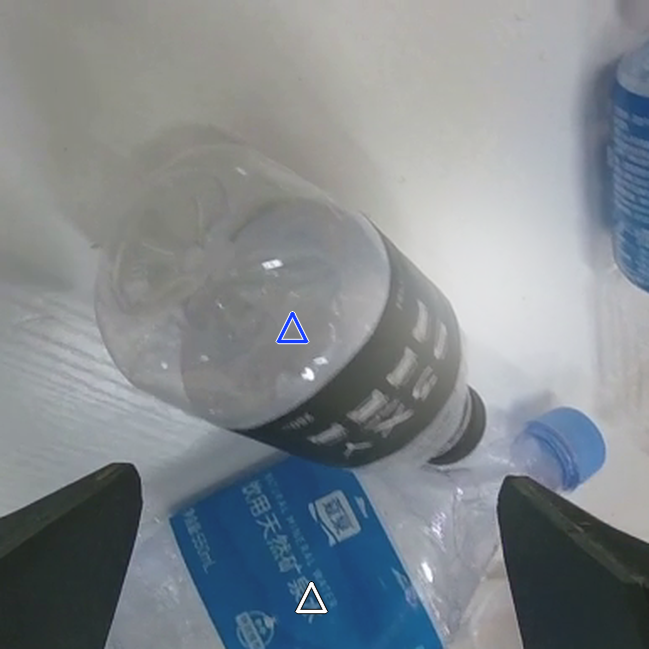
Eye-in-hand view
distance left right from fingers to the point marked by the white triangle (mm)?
Left by 4 millimetres
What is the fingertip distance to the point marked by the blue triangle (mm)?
36 millimetres
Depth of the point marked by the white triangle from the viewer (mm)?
210 millimetres
